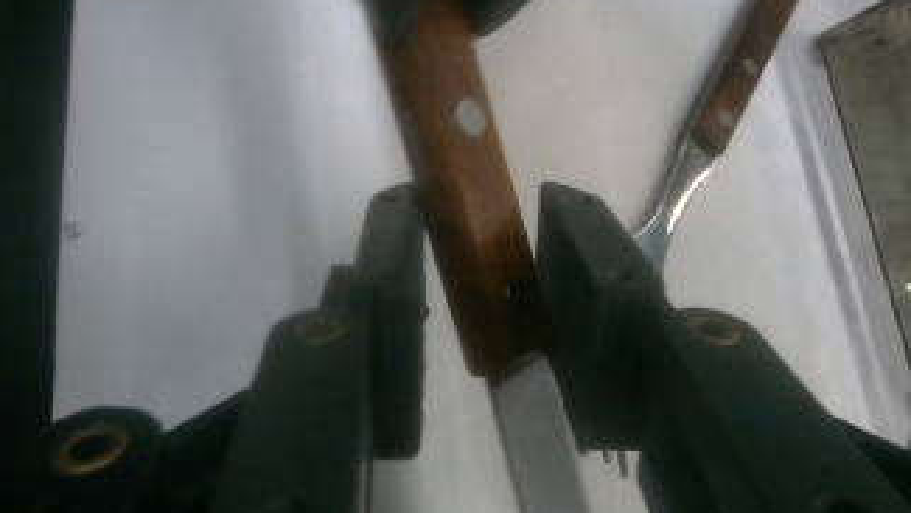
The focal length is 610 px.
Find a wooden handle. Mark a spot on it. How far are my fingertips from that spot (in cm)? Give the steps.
Where the fingertips would meet: at (476, 226), depth: about 11.2 cm
Wooden handle: at (749, 49), depth: about 20.3 cm
Forward = object depth - fingertip depth = 20.3 - 11.2 = 9.1 cm
Right of the fingertips: about 9.9 cm
Down from the fingertips: about -5.4 cm
Straight-line distance = sqrt(forward^2 + right^2 + down^2) = sqrt(9.1^2 + 9.9^2 + (-5.4)^2) = 14.5 cm
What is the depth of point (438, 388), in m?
0.138
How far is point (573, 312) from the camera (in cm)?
7.7
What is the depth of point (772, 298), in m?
0.190
